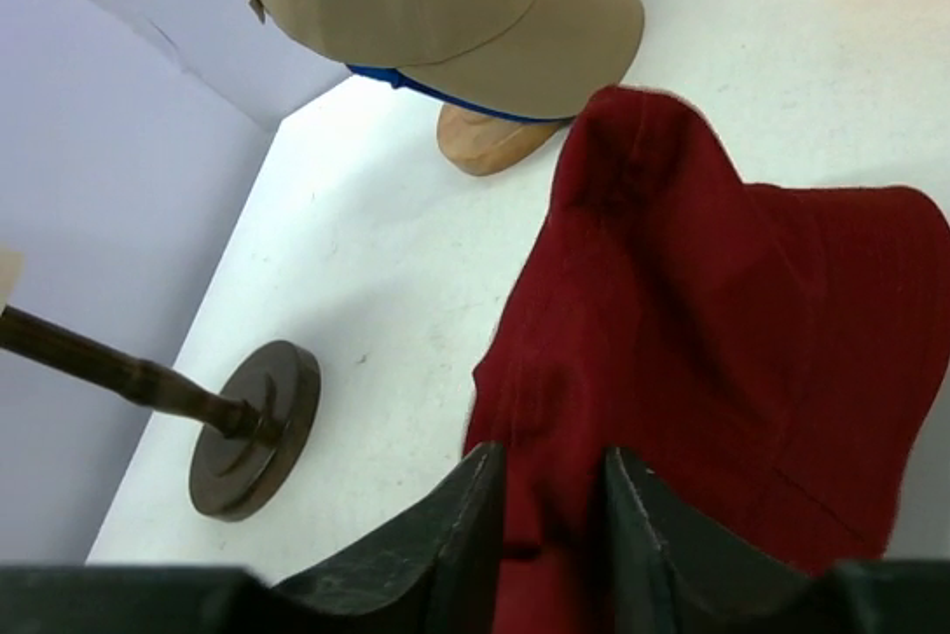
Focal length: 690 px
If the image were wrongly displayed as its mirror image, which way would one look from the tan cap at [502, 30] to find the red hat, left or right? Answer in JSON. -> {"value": "left"}
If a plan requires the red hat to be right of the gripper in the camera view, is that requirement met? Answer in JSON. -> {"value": "yes"}
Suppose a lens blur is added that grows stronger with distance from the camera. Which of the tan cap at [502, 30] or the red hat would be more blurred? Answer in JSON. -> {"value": "the tan cap"}
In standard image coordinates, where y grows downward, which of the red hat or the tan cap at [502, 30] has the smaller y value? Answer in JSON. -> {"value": "the tan cap"}
